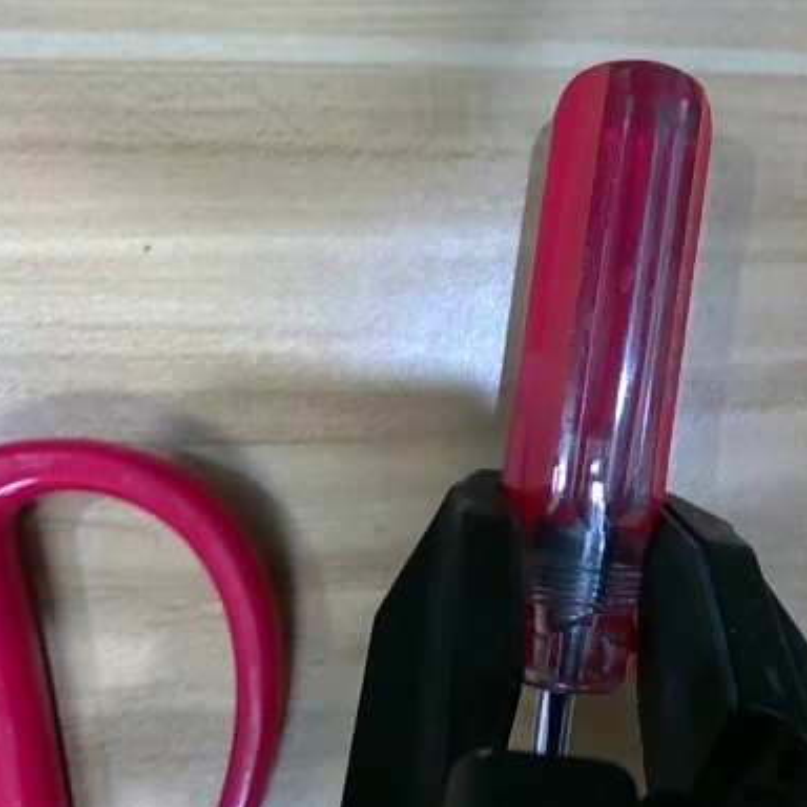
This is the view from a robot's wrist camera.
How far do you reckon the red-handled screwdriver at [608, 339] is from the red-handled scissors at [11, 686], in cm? 9.1 centimetres
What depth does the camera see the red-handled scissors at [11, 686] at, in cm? 11.1 centimetres
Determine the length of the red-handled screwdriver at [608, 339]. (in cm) 7.8 centimetres
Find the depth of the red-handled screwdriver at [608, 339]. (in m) 0.103 metres
